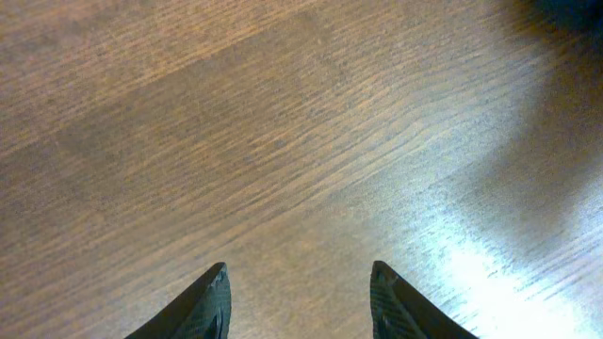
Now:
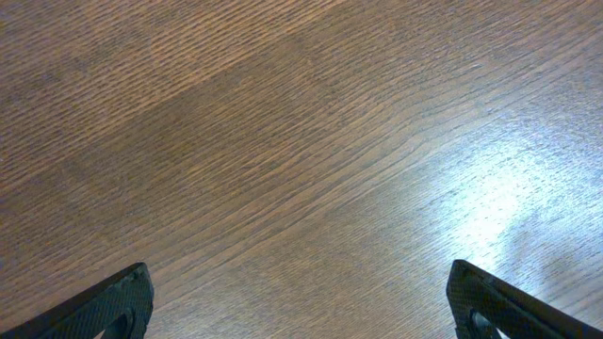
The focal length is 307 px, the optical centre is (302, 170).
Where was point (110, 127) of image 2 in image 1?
[111, 98]
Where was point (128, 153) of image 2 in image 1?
[129, 126]
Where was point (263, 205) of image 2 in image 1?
[268, 185]
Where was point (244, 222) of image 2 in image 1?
[248, 202]
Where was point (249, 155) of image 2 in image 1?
[255, 134]
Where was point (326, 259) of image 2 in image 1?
[328, 241]
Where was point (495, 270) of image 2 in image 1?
[485, 254]
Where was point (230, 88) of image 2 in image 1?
[239, 63]
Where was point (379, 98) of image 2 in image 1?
[385, 82]
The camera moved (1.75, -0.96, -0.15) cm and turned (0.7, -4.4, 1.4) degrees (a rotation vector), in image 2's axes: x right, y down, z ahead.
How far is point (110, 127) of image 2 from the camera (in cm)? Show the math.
Match in image 1: (111, 98)
Lens distortion: small
Without the rotation = (111, 98) rotated by (-0.7, 4.4, -1.4) degrees = (141, 109)
Parallax in x = 141 - 110 = 31 px
Pixels from centre = 141 - 302 = -161 px
Depth = (focal length * move right - pixels from centre * move ahead) / parallax = (307 * 1.75 - (-161) * (-0.15)) / 31 = (537.25 - 24.15) / 31 = 513.1 / 31 = 16.6 cm
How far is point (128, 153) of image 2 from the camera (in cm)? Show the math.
Match in image 1: (129, 126)
Lens distortion: small
Without the rotation = (129, 126) rotated by (-0.7, 4.4, -1.4) degrees = (158, 135)
Parallax in x = 158 - 128 = 30 px
Pixels from centre = 158 - 302 = -144 px
Depth = (focal length * move right - pixels from centre * move ahead) / parallax = (307 * 1.75 - (-144) * (-0.15)) / 30 = (537.25 - 21.6) / 30 = 515.65 / 30 = 17.2 cm
